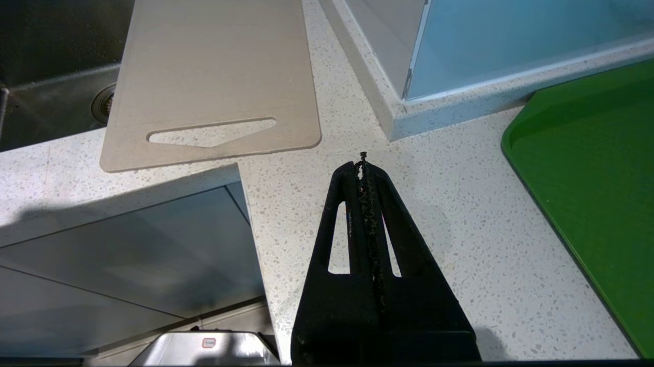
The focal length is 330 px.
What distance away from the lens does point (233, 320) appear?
0.962 m

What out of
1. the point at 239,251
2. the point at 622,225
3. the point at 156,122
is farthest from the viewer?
the point at 239,251

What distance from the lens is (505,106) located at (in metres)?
0.373

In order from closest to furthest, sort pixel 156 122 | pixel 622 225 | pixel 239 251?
1. pixel 622 225
2. pixel 156 122
3. pixel 239 251

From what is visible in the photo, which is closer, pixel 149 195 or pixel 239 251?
pixel 149 195

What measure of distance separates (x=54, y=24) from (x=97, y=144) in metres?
0.463

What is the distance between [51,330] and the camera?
65.2 cm

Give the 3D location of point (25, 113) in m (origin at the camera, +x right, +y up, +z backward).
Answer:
(-0.620, 0.144, -0.678)

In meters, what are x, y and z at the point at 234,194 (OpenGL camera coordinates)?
(-0.113, -0.013, -0.406)

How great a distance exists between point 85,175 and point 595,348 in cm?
50.1

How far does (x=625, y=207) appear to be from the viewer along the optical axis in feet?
1.043

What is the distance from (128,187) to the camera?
34.5cm

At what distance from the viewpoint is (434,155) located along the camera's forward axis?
1.132 feet

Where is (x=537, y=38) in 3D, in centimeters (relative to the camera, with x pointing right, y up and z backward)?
(20.2, 13.9, -31.6)

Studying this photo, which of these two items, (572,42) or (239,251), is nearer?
(572,42)

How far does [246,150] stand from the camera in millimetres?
350

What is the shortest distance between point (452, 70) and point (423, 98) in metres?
0.038

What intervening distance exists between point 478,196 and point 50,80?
0.878 meters

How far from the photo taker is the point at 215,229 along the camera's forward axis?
1.552 feet

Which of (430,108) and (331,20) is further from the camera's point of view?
(331,20)

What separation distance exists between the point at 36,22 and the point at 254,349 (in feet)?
2.684

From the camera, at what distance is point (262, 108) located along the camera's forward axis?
1.226 feet

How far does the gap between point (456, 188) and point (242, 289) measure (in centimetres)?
59.2
